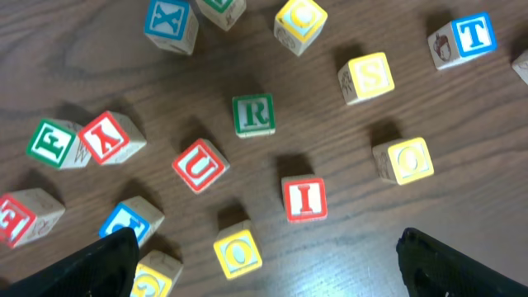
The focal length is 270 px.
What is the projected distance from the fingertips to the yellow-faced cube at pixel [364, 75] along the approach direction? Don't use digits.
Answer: one hundred thirty-five millimetres
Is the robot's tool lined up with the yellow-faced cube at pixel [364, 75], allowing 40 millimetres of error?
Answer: nope
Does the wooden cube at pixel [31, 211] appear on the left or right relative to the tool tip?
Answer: left
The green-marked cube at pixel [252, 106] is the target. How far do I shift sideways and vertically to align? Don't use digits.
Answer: left: ten millimetres, up: twelve millimetres
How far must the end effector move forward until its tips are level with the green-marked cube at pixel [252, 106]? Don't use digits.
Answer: one hundred twenty-three millimetres
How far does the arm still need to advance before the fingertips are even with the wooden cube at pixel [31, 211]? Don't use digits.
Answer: eighty-seven millimetres
